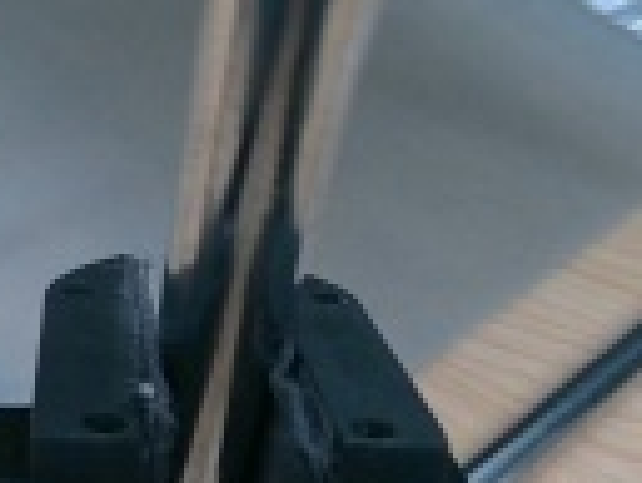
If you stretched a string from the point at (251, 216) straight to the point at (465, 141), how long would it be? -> The Euclidean distance from the point at (251, 216) to the point at (465, 141) measures 21.8 cm.
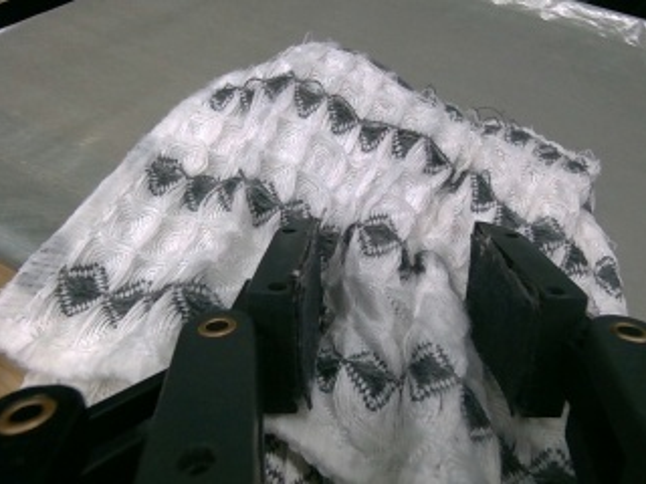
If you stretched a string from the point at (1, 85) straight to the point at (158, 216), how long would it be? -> The Euclidean distance from the point at (1, 85) to the point at (158, 216) measures 46.3 cm.
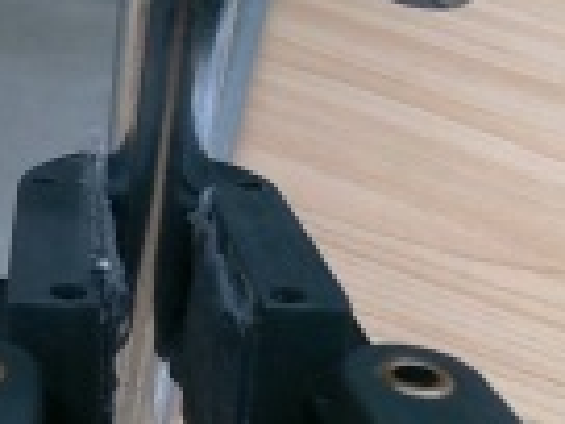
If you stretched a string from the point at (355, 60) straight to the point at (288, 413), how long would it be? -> The Euclidean distance from the point at (355, 60) to the point at (288, 413) measures 28.5 cm.
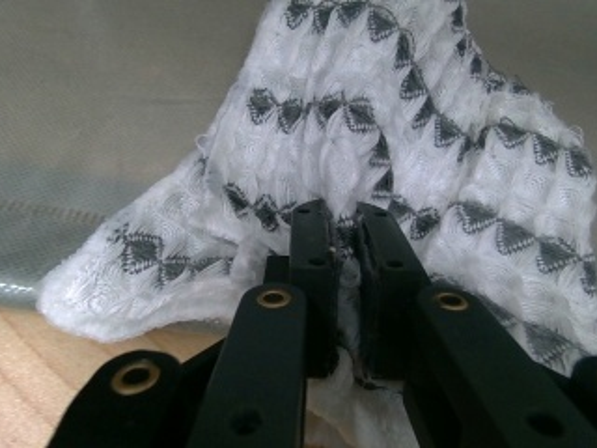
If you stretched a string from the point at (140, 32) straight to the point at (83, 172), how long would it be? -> The Euclidean distance from the point at (140, 32) to the point at (83, 172) measures 6.6 cm.
